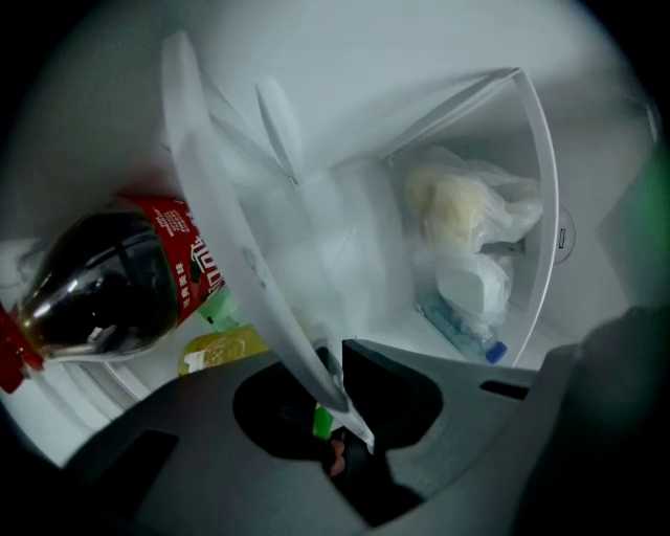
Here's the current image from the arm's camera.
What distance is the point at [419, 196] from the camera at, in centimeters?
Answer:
24.7 cm
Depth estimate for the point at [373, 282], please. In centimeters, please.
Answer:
37.2 cm
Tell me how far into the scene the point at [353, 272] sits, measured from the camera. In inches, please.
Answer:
14.0 in
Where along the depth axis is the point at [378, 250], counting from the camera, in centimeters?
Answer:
35.1 cm
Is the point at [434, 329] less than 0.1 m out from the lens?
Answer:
No
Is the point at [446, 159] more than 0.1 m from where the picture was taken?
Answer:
Yes
